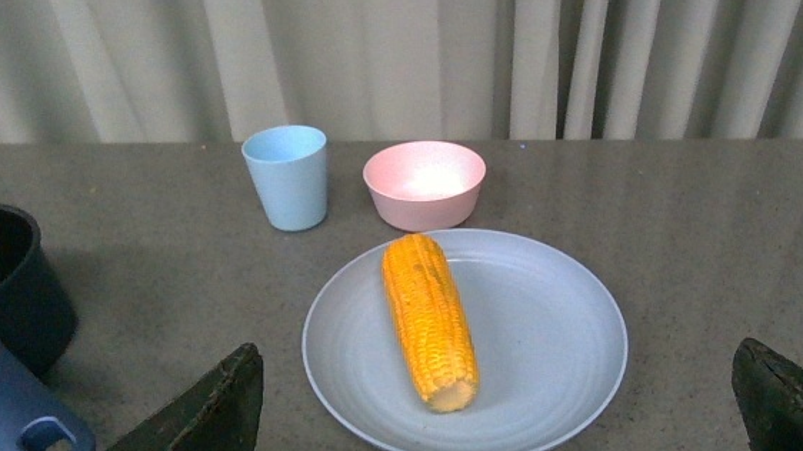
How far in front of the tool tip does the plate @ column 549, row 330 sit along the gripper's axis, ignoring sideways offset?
25.1 centimetres.
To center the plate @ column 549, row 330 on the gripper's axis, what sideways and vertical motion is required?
Right 6.5 centimetres / down 20.5 centimetres.
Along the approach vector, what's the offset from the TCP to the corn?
23.1 centimetres.
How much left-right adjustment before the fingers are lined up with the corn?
Left 2.5 centimetres.
